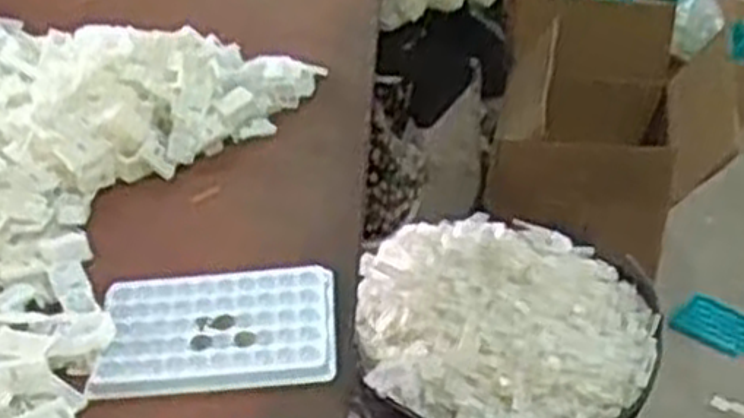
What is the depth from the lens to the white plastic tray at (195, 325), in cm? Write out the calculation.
Edges: (90, 370), (337, 351)
True span across the line of sight: about 13.5 cm
Span in the image = sqrt((337 - 90)^2 + (370 - 351)^2) = 248 px
Focal length: about 1090 px
Distance = focal length * true span / span in the image = 1090 * 13.5 / 248 = 59.3 cm
